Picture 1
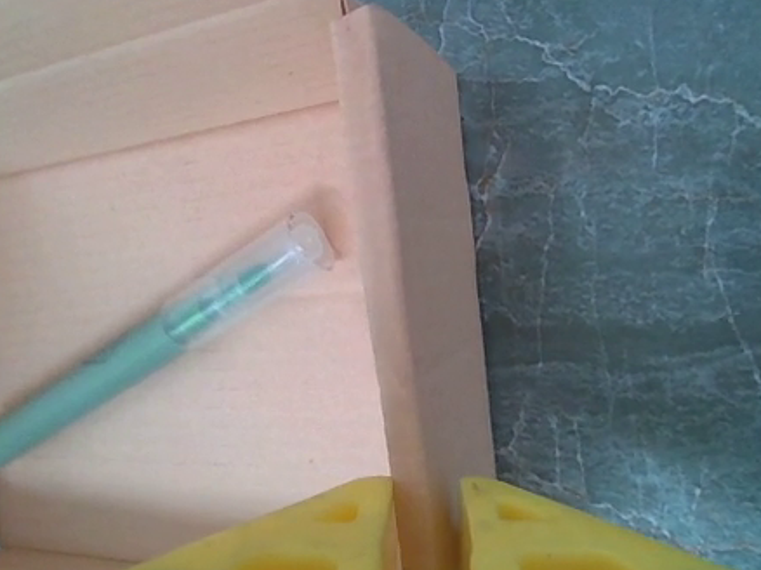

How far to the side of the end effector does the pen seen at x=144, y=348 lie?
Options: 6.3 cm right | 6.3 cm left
6.3 cm left

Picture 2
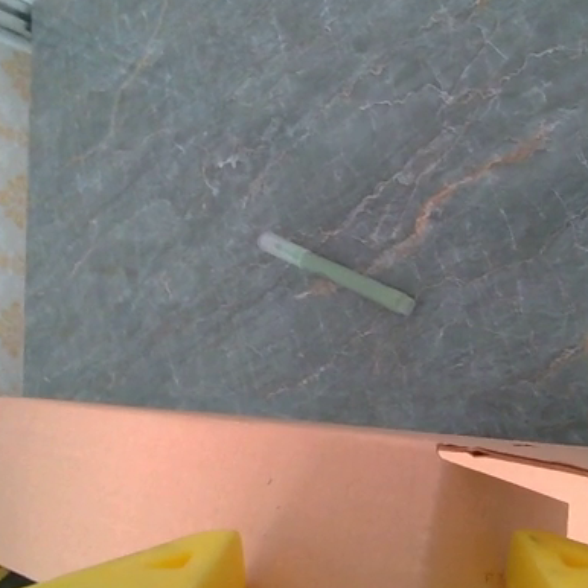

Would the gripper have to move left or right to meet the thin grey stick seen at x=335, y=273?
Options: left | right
left

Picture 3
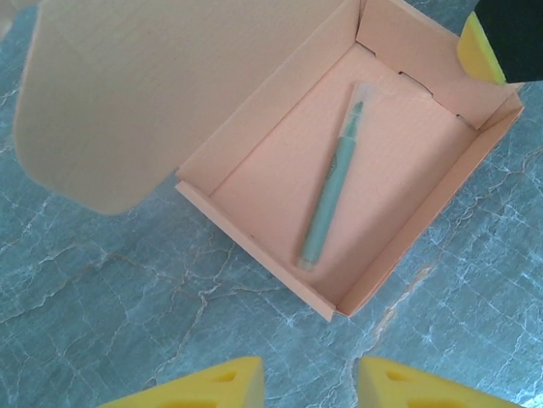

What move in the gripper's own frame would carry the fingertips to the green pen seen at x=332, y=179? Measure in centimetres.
1.3 cm right, 0.2 cm up, 14.8 cm forward.

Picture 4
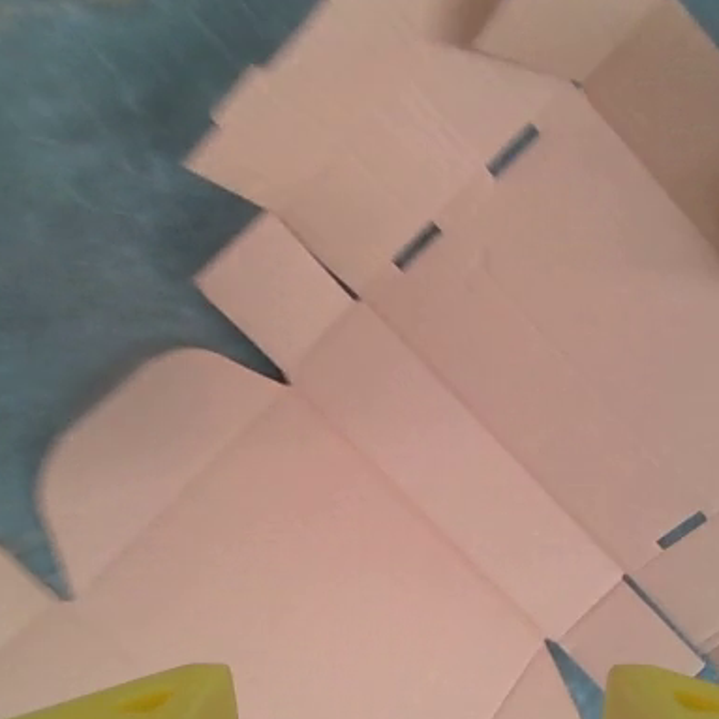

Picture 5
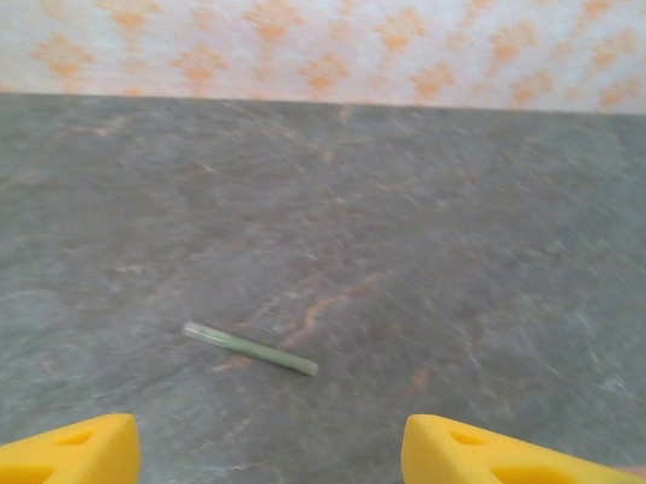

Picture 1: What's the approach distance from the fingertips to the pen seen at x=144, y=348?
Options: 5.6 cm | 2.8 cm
5.6 cm

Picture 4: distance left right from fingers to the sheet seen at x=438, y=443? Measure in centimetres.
0.7 cm right.

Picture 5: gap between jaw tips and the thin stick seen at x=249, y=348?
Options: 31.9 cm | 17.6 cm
31.9 cm

